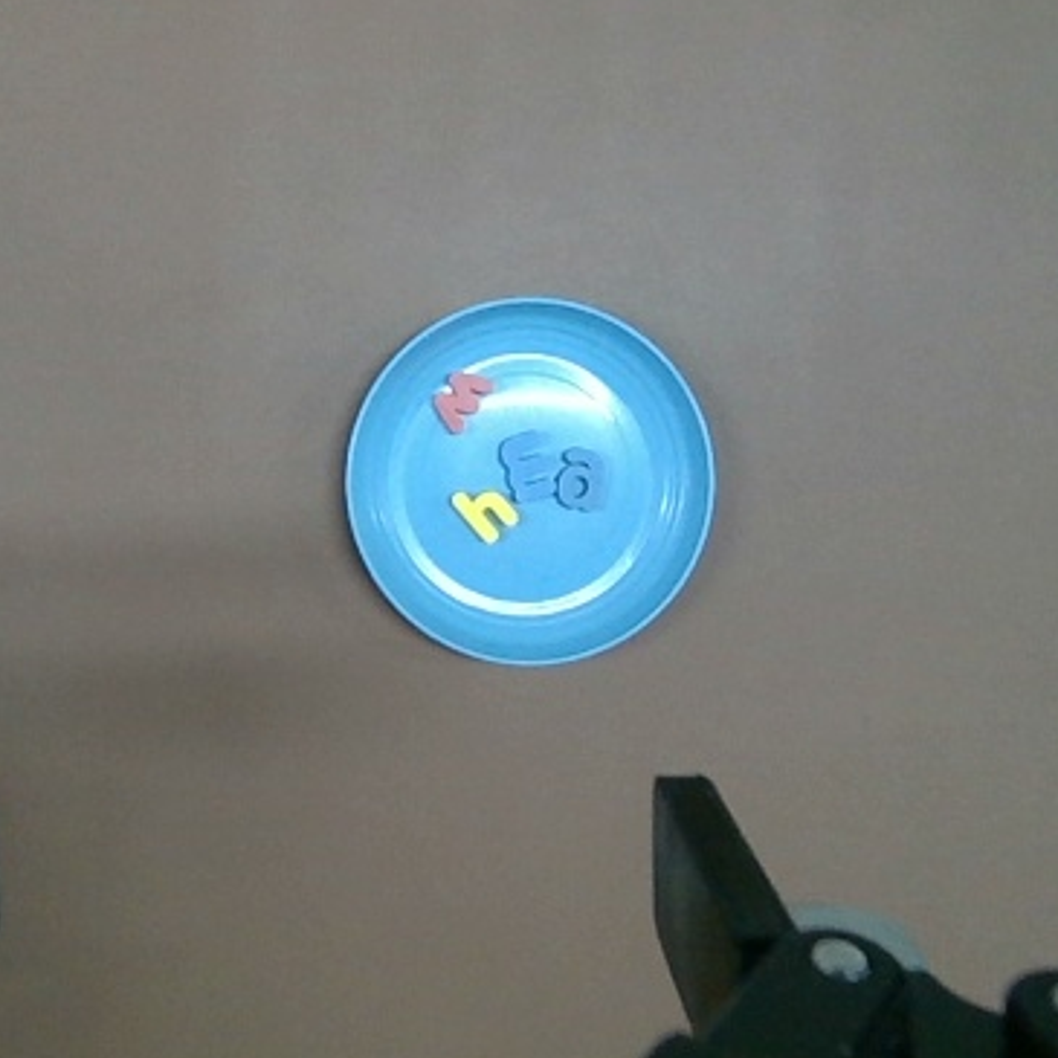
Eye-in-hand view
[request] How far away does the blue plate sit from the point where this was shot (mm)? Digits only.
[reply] 621
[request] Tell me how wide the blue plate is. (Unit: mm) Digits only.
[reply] 198
